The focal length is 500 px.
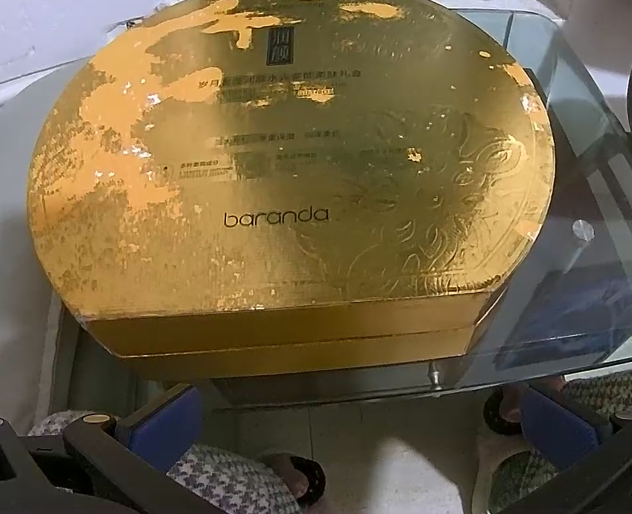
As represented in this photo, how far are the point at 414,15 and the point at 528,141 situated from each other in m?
0.149

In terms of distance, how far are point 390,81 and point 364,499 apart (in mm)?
576

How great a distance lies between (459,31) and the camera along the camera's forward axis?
339 mm

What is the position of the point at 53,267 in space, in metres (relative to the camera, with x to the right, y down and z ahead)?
(-0.157, 0.005, 0.265)

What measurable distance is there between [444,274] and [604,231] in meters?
0.255

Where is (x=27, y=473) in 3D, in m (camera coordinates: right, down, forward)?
(-0.050, 0.036, 0.068)

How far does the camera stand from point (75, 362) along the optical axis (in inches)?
13.74

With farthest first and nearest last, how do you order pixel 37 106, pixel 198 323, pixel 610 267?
pixel 37 106 → pixel 610 267 → pixel 198 323

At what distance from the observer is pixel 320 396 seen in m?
0.330

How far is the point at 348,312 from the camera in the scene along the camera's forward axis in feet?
0.812

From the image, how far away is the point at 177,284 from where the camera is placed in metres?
0.250

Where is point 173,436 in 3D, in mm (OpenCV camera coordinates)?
(-37, 45, 117)

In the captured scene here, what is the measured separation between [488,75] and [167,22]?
0.844 feet

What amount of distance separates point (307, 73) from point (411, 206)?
0.417 ft

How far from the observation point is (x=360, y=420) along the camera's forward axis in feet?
2.329

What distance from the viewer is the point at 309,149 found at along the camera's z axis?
28.1 cm

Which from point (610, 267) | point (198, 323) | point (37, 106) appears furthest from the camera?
point (37, 106)

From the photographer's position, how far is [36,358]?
33.3 cm

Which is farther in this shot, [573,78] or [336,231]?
[573,78]

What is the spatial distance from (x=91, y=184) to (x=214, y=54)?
0.430 feet

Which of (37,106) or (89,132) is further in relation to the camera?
(37,106)

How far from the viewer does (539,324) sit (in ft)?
1.150

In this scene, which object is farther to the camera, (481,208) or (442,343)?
(442,343)
